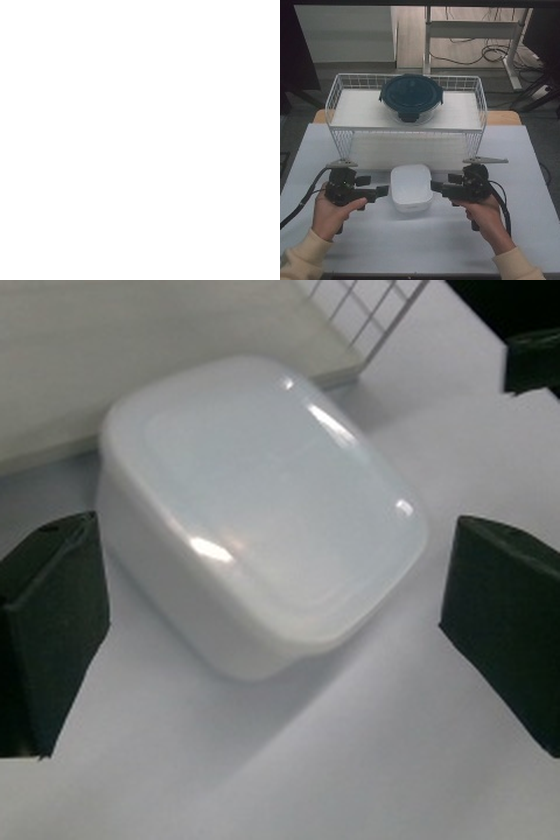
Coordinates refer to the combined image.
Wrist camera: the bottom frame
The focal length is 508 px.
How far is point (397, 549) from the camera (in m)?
0.208
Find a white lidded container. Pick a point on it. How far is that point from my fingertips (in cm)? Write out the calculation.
Where the fingertips would meet: pixel (265, 538), depth: about 10.8 cm
White lidded container: pixel (262, 502), depth: about 19.2 cm
Forward = object depth - fingertip depth = 19.2 - 10.8 = 8.4 cm
Right of the fingertips: about 0.3 cm
Down from the fingertips: about -1.7 cm
Total distance = sqrt(forward^2 + right^2 + down^2) = sqrt(8.4^2 + 0.3^2 + (-1.7)^2) = 8.6 cm
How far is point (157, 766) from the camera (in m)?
0.194
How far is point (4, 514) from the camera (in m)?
0.220
